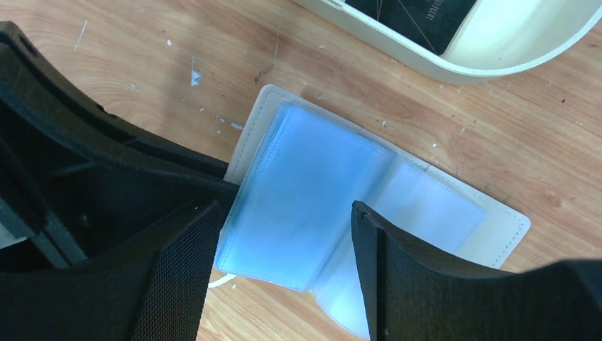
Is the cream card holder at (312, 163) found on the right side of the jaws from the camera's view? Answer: Yes
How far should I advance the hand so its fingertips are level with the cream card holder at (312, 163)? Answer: 1.8 cm
